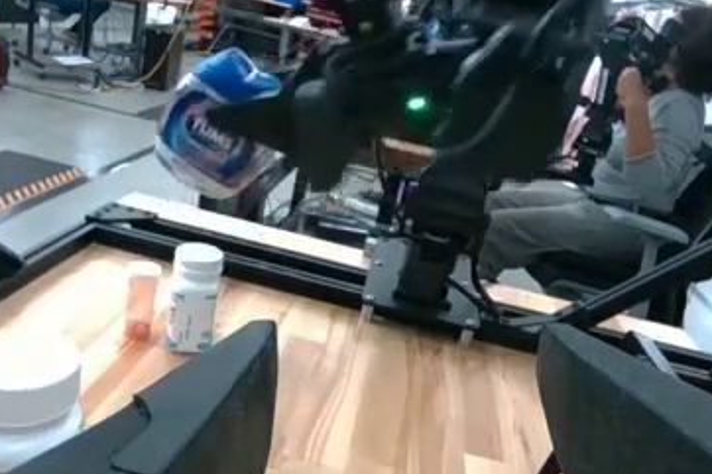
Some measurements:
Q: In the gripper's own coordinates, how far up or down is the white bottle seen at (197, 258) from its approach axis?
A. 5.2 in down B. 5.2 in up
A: A
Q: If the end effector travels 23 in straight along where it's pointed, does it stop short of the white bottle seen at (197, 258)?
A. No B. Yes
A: A
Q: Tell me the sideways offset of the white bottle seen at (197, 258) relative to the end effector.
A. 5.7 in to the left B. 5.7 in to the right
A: A
